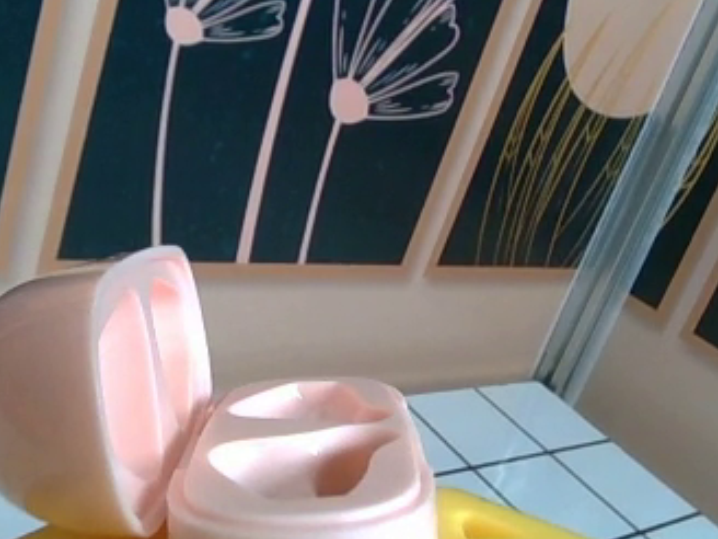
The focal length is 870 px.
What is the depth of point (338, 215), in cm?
67.9
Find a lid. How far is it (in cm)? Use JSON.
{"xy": [84, 367], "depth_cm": 6.3}
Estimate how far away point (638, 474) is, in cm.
76.8
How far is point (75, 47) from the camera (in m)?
0.504
